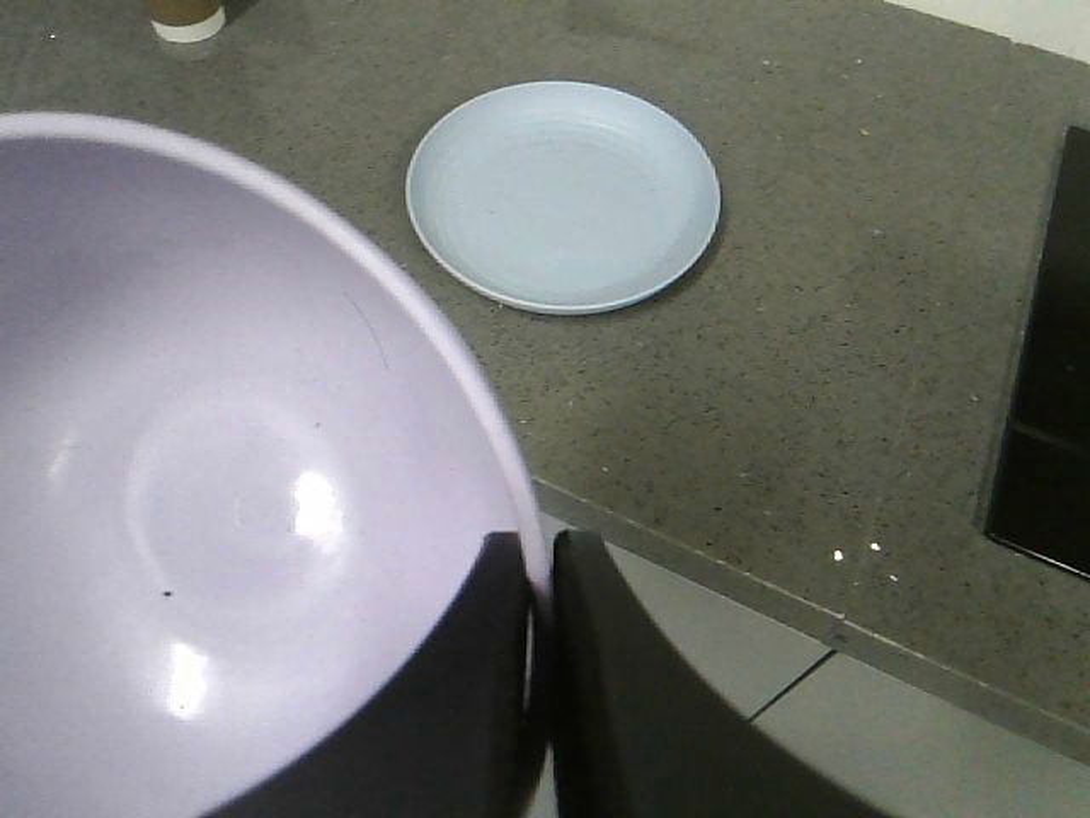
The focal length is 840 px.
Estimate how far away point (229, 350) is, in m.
0.16
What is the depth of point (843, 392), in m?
0.54
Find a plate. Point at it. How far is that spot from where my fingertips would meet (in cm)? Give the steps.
Where the fingertips would meet: pixel (541, 591), depth ≈ 12.0 cm
Plate: pixel (566, 196), depth ≈ 62.6 cm
Forward = object depth - fingertip depth = 62.6 - 12.0 = 50.6 cm
Right of the fingertips ≈ 1.9 cm
Down from the fingertips ≈ -16.6 cm
Distance = √(forward² + right² + down²) = √(50.6² + 1.9² + (-16.6)²) = 53.3 cm
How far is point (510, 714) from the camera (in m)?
0.08
